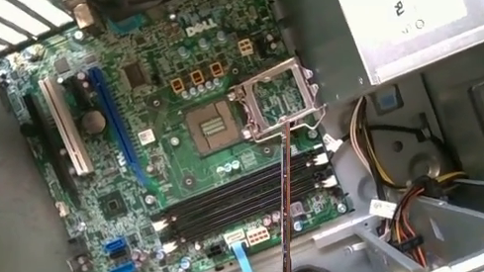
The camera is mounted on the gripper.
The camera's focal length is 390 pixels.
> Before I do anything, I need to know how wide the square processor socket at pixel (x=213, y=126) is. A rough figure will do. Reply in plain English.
I'd estimate 41 mm.
